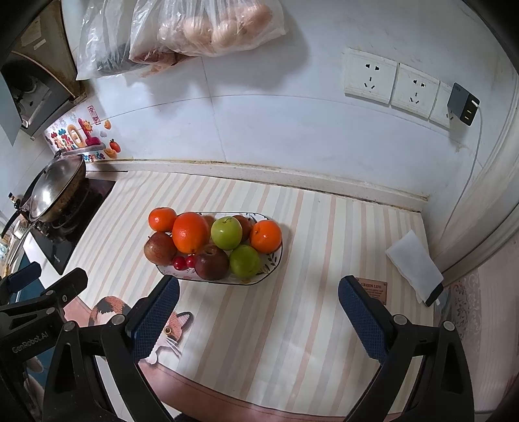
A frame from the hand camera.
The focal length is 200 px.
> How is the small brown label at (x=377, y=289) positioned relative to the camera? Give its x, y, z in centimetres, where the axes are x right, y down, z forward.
[23.5, 13.6, 32.9]
